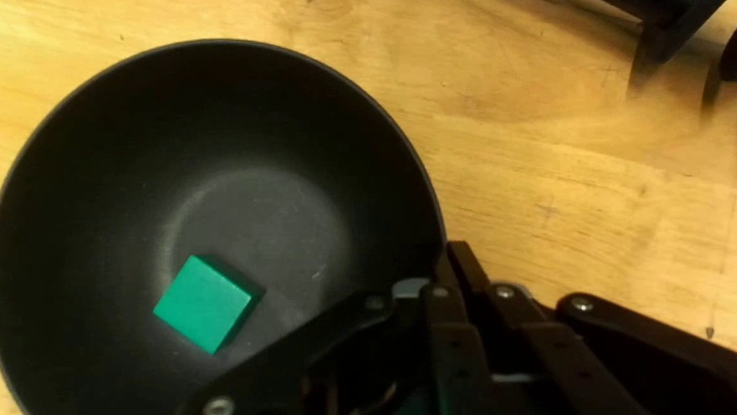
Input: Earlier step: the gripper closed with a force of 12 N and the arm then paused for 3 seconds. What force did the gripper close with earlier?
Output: 12 N
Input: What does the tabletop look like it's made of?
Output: Wood
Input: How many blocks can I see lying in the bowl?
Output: One
Input: What distance separates the green cube seen at x=203, y=304 from the spot at x=120, y=350? Use inches. Just the number.
Output: 1.5
Input: Judge whether the spot at x=529, y=401 lies more than 2 inches away from the camera.
Output: Yes.
Input: In this image, which is closer: the green cube seen at x=203, y=304 or the spot at x=25, y=199?
Output: spot at x=25, y=199
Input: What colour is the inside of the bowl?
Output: Black
